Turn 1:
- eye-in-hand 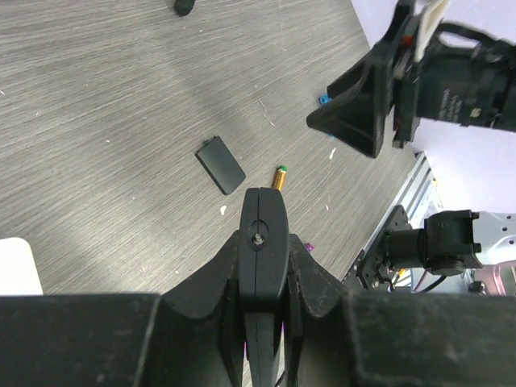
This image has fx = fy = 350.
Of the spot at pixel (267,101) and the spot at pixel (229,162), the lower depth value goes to the spot at pixel (229,162).
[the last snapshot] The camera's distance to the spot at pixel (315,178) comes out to 490 mm.
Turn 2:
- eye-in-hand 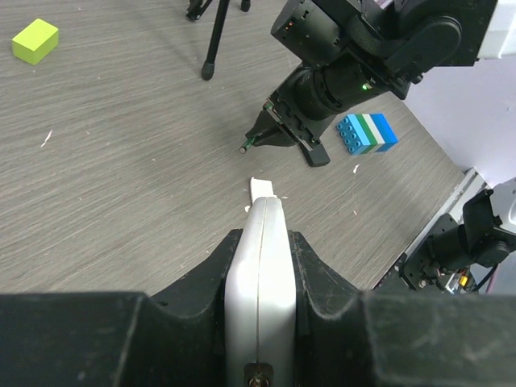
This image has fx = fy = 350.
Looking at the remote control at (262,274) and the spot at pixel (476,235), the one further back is the spot at pixel (476,235).
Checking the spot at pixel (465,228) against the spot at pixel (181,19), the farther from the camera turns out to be the spot at pixel (181,19).
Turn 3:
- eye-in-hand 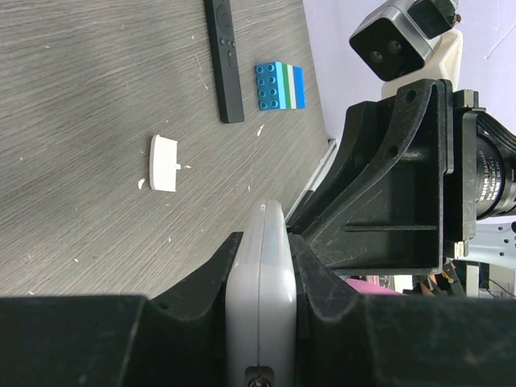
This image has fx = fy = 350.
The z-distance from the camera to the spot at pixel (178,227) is 347 mm.
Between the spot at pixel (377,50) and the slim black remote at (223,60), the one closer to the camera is the spot at pixel (377,50).
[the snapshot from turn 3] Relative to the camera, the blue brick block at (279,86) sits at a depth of 480 mm.
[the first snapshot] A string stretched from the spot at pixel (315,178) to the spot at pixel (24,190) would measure 343 mm.
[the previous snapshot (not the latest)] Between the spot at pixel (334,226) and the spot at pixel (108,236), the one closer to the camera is the spot at pixel (108,236).
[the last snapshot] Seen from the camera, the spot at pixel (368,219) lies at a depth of 179 mm.
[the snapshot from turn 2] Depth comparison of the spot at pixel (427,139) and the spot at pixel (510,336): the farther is the spot at pixel (427,139).
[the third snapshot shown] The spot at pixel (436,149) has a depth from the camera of 173 mm.
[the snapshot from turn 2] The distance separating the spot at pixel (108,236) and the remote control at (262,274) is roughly 325 mm.
